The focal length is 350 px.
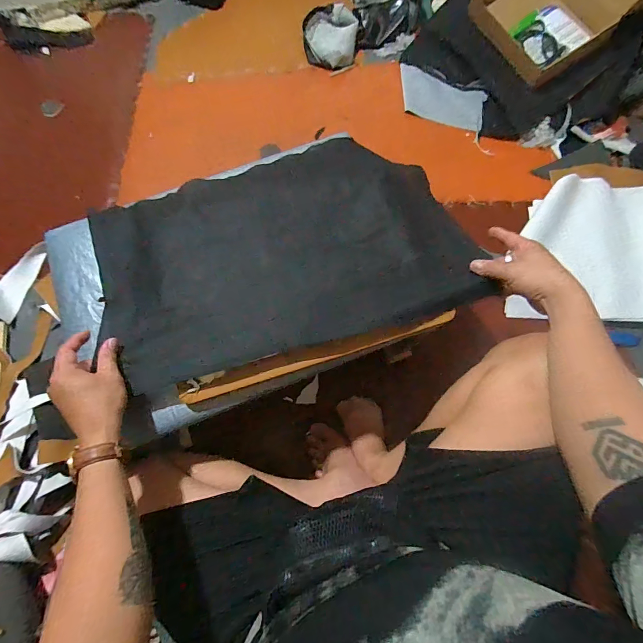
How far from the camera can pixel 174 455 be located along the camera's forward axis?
563 mm

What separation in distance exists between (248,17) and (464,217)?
0.917m

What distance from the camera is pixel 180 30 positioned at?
109.2 cm

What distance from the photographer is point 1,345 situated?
80.4cm

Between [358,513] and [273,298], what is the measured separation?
0.305 metres

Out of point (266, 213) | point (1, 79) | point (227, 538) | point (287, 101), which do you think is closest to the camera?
point (227, 538)

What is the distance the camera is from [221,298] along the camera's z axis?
52.7 cm

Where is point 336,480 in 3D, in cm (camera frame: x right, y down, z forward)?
(2.6, 27.5, 61.0)

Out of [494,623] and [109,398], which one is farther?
[109,398]

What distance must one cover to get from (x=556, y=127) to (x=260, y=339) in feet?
3.057

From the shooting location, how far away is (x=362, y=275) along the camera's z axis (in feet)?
1.794

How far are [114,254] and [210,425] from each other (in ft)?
1.064

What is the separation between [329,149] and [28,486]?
2.734 feet

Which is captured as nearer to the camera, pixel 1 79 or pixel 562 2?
pixel 562 2

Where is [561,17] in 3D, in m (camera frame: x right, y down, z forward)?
(0.593, -0.751, 0.871)

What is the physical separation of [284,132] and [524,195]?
2.115 feet

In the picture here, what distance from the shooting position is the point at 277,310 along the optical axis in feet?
1.724

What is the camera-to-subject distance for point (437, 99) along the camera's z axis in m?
0.978

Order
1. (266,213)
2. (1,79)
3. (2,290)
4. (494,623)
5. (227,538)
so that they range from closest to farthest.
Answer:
(494,623)
(227,538)
(266,213)
(2,290)
(1,79)

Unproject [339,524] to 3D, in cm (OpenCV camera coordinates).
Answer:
(1.9, 22.2, 38.6)

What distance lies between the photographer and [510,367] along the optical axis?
463mm

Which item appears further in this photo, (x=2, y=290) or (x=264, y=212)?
(x=2, y=290)

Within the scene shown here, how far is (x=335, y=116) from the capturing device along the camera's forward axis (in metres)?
0.976
